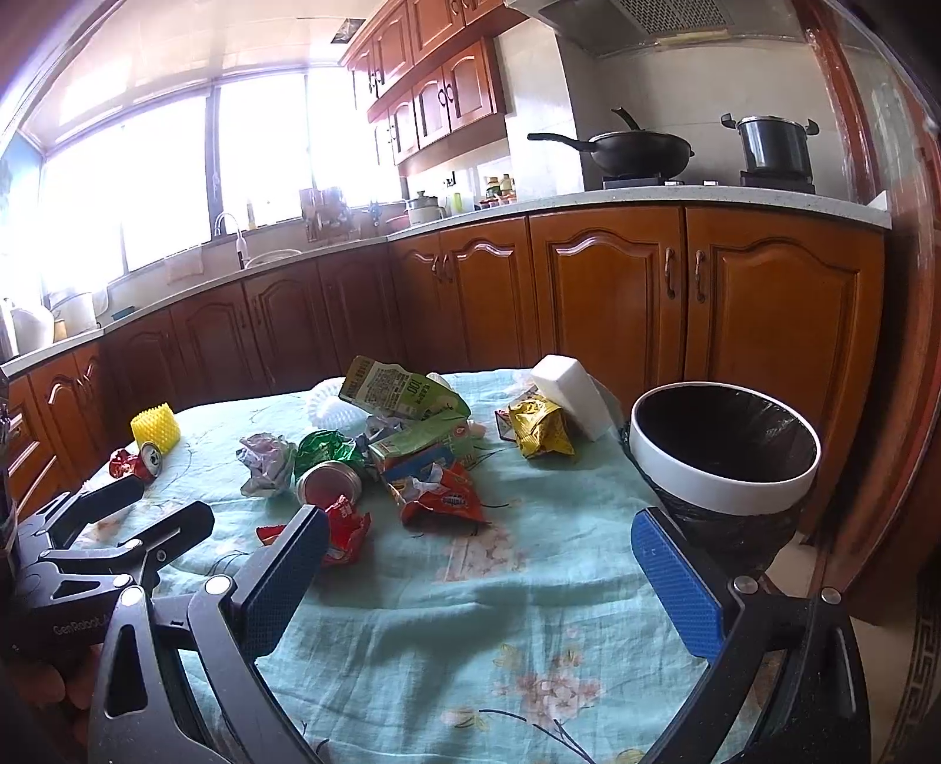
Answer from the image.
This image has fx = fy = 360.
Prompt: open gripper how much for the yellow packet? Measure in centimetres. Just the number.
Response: 4.6

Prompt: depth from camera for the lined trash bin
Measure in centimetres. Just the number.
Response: 20.6

